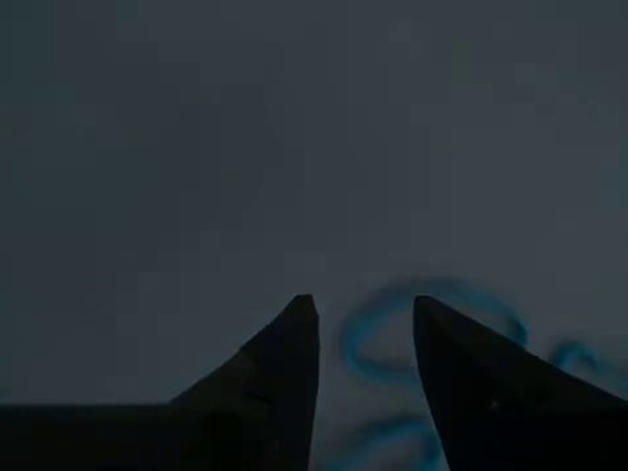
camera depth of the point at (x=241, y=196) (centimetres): 14.2
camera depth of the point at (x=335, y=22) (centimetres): 13.0
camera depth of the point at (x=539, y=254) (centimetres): 16.6
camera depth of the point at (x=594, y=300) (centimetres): 17.7
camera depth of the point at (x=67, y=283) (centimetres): 14.1
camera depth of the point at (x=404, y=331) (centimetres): 16.7
